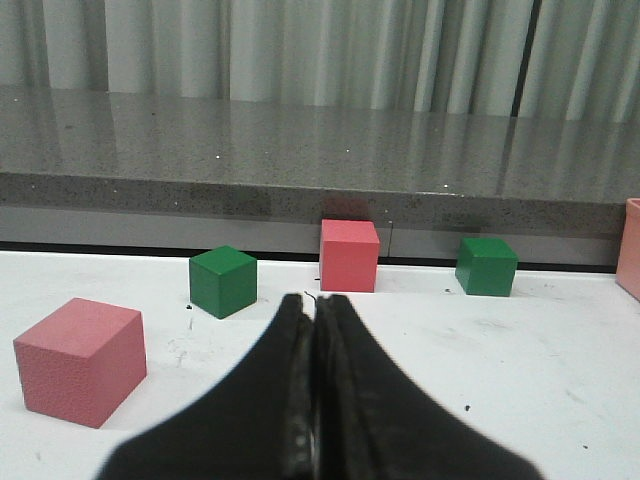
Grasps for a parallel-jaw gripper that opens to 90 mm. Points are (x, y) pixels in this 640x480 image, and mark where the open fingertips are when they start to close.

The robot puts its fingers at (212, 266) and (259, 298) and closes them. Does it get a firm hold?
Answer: Yes

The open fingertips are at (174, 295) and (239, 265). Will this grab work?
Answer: Yes

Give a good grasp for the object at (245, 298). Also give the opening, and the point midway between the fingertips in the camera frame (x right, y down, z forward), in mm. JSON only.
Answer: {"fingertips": [[174, 291], [262, 277]], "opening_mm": 89, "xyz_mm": [-101, 67, 492]}

